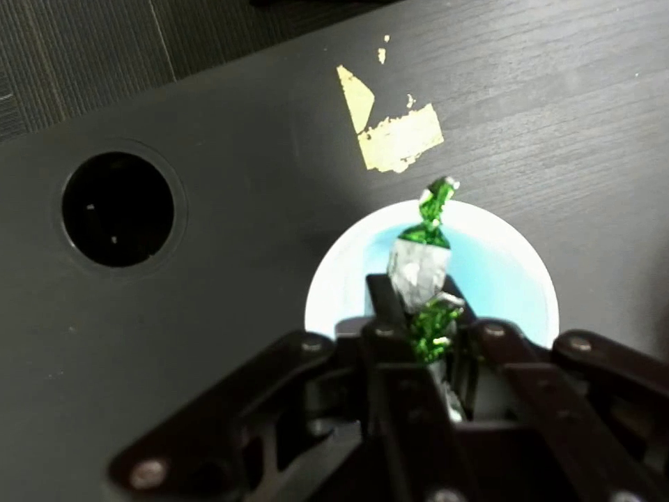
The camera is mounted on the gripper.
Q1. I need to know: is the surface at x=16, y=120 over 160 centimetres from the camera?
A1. No.

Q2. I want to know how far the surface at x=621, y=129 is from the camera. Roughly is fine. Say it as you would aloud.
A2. Thirty-one centimetres.

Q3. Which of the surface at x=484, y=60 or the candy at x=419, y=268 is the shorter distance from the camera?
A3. The candy at x=419, y=268.

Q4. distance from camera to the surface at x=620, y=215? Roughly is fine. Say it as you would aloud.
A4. Thirty-one centimetres.

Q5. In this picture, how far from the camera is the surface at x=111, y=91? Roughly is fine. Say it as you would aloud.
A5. One hundred seven centimetres.

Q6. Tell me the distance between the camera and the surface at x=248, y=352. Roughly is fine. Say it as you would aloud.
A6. Thirty-three centimetres.

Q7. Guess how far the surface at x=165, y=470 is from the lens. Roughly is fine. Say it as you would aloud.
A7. Eight centimetres.

